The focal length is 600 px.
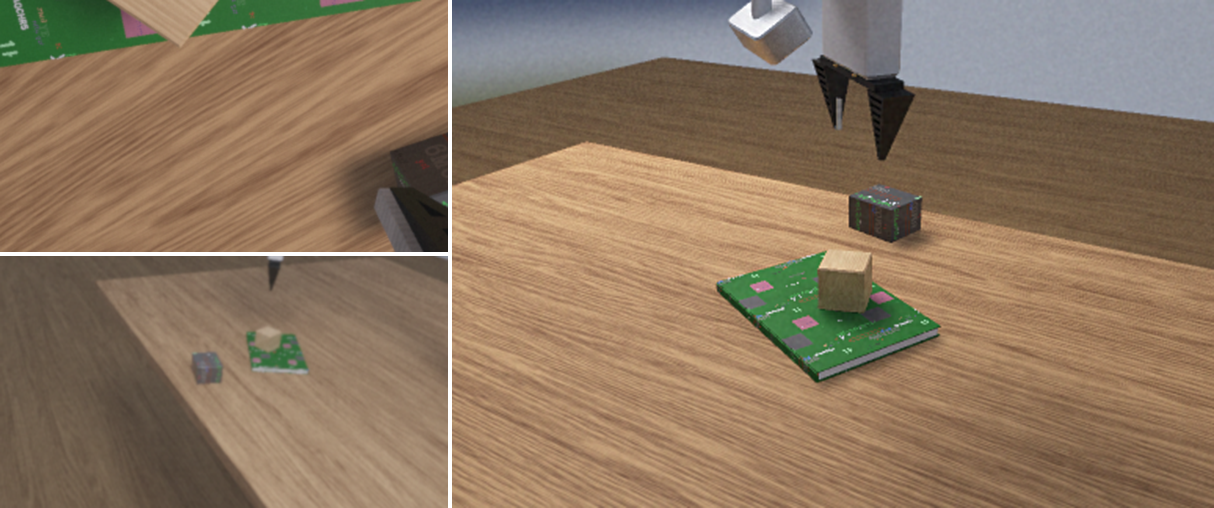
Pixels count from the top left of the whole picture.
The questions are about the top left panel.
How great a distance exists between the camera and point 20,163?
0.890ft

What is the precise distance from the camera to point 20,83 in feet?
0.823

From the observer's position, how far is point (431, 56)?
0.269 m

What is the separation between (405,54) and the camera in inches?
10.52

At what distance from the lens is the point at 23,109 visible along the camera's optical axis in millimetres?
257

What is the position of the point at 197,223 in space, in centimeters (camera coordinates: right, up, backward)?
(-1.3, -4.9, -30.3)

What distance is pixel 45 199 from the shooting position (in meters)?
0.283

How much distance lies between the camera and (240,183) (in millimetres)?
293

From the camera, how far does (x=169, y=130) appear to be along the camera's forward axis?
0.272 m

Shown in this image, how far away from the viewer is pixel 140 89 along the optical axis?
10.22 inches
